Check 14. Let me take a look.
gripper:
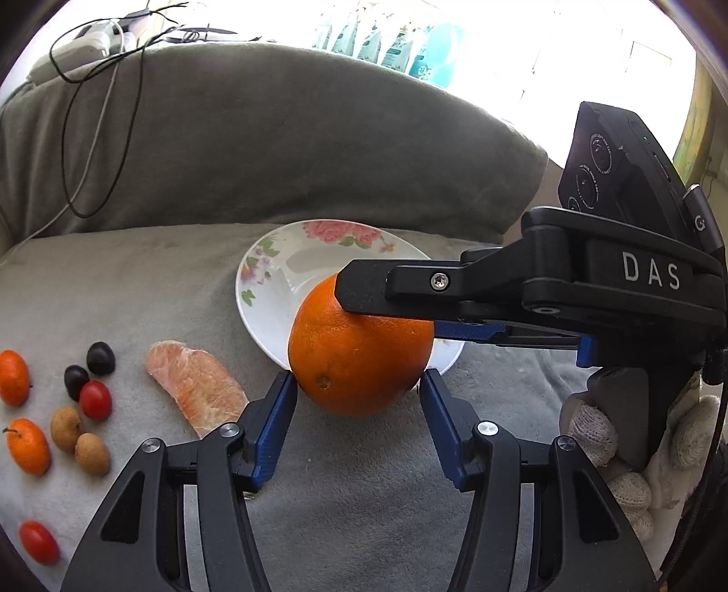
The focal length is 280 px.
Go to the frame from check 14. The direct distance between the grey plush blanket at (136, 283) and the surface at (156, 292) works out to 2.6 cm.
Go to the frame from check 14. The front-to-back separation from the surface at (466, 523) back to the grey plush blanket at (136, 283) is 5.6 cm.
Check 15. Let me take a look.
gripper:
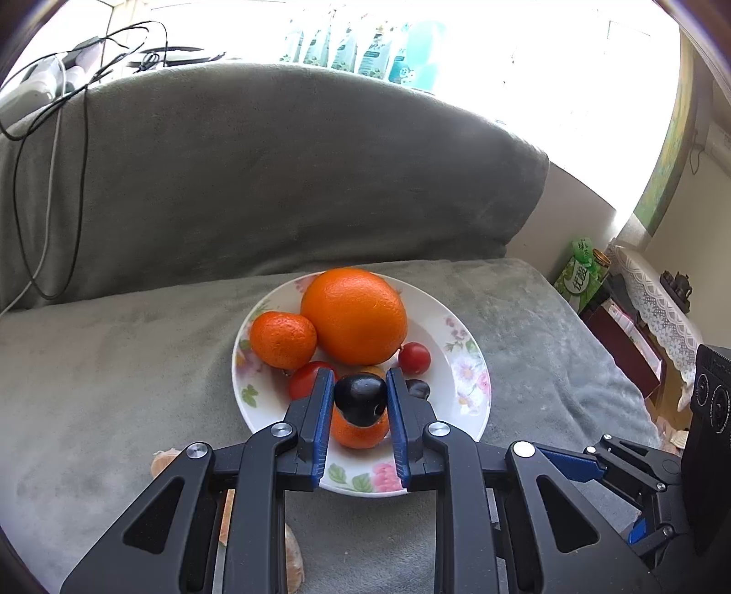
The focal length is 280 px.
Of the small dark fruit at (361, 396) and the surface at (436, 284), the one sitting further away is the surface at (436, 284).
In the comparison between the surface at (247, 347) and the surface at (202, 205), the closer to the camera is the surface at (247, 347).
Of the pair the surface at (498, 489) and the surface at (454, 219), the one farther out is the surface at (454, 219).
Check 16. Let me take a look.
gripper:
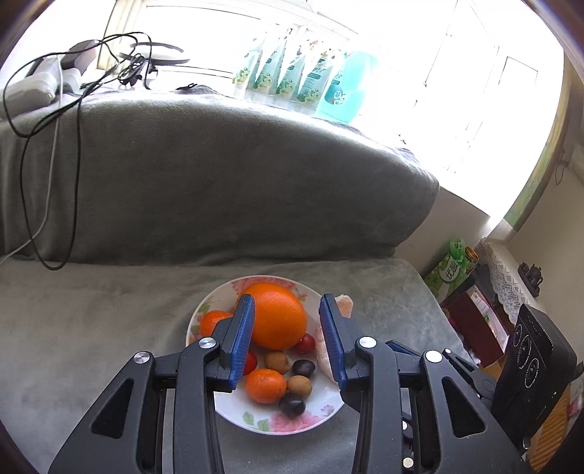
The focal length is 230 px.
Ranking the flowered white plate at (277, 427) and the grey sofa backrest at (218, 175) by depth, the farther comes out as the grey sofa backrest.
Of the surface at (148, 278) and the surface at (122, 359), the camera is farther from the surface at (148, 278).
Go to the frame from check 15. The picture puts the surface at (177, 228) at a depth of 20.7 cm.
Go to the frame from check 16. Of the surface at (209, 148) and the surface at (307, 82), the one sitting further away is the surface at (307, 82).
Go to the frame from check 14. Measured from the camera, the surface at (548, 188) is 41.9 cm away.
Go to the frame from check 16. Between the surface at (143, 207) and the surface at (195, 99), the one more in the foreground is the surface at (195, 99).
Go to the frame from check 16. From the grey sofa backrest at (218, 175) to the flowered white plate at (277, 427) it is 25.1 cm.
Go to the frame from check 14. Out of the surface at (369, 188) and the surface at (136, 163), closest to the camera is the surface at (136, 163).
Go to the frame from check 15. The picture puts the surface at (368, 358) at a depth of 18.0 cm.
